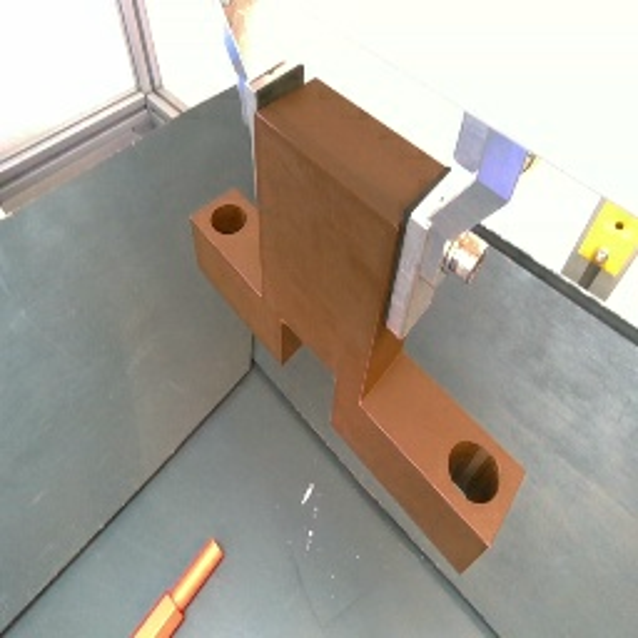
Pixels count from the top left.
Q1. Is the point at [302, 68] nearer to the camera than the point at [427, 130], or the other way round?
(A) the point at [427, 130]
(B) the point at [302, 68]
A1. (B) the point at [302, 68]

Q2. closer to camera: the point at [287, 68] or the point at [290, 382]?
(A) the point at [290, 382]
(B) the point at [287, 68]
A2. (B) the point at [287, 68]

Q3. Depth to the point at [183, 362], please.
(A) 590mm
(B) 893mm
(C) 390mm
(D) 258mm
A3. (C) 390mm

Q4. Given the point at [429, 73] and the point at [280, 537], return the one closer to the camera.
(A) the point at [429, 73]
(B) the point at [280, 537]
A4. (A) the point at [429, 73]

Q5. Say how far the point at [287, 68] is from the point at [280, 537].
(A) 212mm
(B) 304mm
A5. (B) 304mm

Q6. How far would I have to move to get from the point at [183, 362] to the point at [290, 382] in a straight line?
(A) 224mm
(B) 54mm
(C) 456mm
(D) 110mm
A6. (D) 110mm

